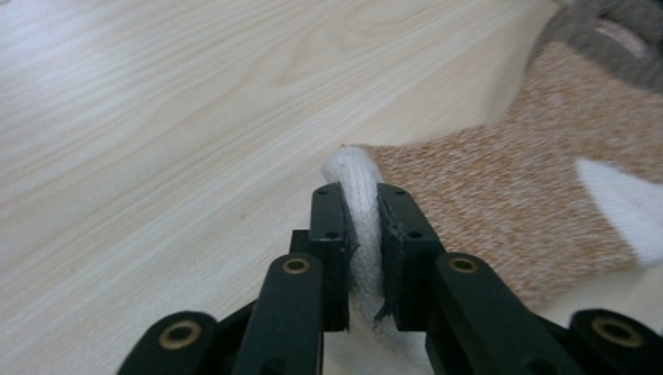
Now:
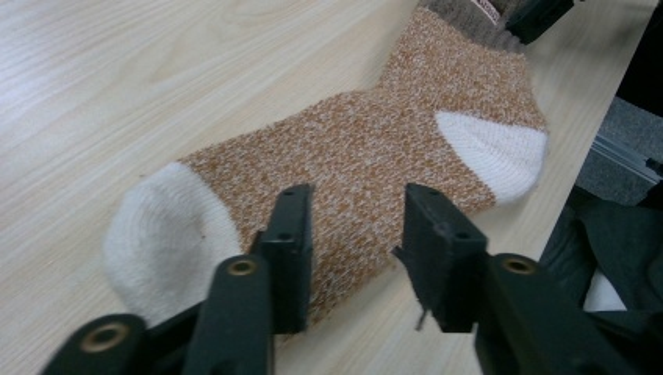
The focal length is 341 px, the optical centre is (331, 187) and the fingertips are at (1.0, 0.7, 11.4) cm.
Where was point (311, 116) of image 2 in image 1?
[456, 145]
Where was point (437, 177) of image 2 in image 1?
[579, 229]
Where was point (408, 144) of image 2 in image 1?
[551, 190]
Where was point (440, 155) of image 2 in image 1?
[581, 206]
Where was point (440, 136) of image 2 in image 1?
[580, 186]
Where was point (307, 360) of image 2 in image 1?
out of view
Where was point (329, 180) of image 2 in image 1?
[476, 214]
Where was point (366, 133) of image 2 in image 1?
[511, 172]
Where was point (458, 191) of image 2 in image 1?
[601, 248]
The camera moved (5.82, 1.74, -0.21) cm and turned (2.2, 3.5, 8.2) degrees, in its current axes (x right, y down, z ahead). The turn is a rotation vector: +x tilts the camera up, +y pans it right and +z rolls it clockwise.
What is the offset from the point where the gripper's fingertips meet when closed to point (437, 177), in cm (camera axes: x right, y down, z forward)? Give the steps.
Same point in image 1: (579, 229)
Lens distortion: small
Corrected for the turn = (579, 229) rotated by (-2.2, -3.5, -8.2) degrees = (553, 207)
Shift in x = 553 - 437 = 116 px
Pixels from centre = 553 - 331 = 222 px
Depth = (focal length * move right - pixels from centre * move ahead) / shift = (341 * 5.82 - 222 * (-0.21)) / 116 = (1984.62 - (-46.62)) / 116 = 2031.24 / 116 = 17.5 cm
Right of the camera = (x - centre x) * depth / focal length = (437 - 331) * 17.5 / 341 = 5.4 cm
Down from the camera = (y - centre y) * depth / focal length = (177 - 187) * 17.5 / 341 = -0.5 cm
Offset = (right, down, depth) - fingertips = (5.4, -0.5, 17.5) - (1.0, 0.7, 11.4) = (4.4, -1.2, 6.1) cm
Would the fingertips close on that exact spot? no
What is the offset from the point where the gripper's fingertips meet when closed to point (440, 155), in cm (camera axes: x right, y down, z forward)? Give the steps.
Same point in image 1: (581, 206)
Lens distortion: small
Corrected for the turn = (581, 206) rotated by (-2.2, -3.5, -8.2) degrees = (552, 185)
Shift in x = 552 - 440 = 112 px
Pixels from centre = 552 - 331 = 221 px
Depth = (focal length * move right - pixels from centre * move ahead) / shift = (341 * 5.82 - 221 * (-0.21)) / 112 = (1984.62 - (-46.41)) / 112 = 2031.03 / 112 = 18.1 cm
Right of the camera = (x - centre x) * depth / focal length = (440 - 331) * 18.1 / 341 = 5.8 cm
Down from the camera = (y - centre y) * depth / focal length = (155 - 187) * 18.1 / 341 = -1.7 cm
Offset = (right, down, depth) - fingertips = (5.8, -1.7, 18.1) - (1.0, 0.7, 11.4) = (4.8, -2.4, 6.7) cm
Would the fingertips close on that exact spot? no
